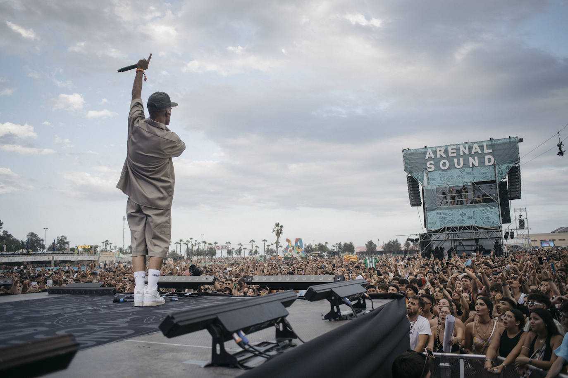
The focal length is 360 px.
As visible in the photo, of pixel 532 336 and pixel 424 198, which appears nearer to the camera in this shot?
pixel 532 336

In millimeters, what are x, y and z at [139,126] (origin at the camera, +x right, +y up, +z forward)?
(-1484, 646, 3715)

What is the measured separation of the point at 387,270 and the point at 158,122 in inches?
510

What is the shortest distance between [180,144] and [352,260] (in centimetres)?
1846

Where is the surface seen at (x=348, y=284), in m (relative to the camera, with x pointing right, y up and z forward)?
(0.51, -0.76, 2.87)

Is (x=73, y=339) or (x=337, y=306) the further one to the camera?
(x=337, y=306)

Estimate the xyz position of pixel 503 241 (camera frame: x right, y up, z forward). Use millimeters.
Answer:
(18137, -4317, 29938)

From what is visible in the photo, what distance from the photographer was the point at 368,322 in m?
2.38

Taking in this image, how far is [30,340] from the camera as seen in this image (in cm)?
197

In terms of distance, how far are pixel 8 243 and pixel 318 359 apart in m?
94.3

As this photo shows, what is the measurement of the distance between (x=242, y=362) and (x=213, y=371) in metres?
0.12

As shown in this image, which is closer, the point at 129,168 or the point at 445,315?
the point at 129,168

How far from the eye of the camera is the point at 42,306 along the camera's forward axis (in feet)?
11.6

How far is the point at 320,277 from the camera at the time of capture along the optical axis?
15.0 feet

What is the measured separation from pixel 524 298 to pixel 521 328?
4.80ft

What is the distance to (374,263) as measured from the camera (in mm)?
17453

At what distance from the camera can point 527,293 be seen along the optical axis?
278 inches

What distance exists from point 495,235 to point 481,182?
200 inches

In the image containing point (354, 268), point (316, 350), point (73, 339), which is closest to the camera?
point (73, 339)

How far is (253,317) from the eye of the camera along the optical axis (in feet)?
5.36

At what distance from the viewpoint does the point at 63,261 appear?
191ft

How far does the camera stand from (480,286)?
7363 mm

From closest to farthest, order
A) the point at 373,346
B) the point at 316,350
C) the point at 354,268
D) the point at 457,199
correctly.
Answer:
the point at 316,350, the point at 373,346, the point at 354,268, the point at 457,199
